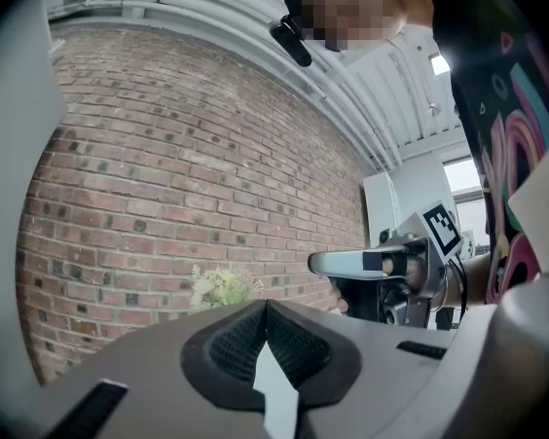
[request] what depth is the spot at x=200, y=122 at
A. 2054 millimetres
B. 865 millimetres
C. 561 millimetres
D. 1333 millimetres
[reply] C
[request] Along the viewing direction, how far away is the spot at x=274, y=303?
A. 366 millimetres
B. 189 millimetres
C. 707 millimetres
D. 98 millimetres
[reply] D
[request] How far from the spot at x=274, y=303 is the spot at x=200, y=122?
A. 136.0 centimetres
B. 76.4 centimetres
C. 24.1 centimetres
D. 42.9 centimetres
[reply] B
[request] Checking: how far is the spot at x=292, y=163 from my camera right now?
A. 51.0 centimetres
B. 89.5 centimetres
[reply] B
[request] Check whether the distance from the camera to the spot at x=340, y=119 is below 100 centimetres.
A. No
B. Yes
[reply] A
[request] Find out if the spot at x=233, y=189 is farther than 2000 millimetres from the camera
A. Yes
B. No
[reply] B
